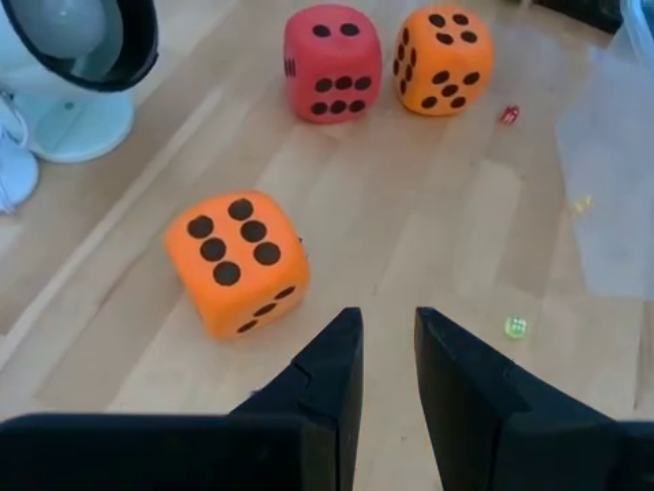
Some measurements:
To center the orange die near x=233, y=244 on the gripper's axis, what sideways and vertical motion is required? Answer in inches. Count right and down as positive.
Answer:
-3.4, 1.8
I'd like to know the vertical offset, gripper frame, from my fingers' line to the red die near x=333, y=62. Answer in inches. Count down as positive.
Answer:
-3.2
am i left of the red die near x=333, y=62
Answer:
Nope.
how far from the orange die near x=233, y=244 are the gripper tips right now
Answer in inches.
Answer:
8.6
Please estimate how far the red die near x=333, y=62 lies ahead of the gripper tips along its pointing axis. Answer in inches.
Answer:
13.9
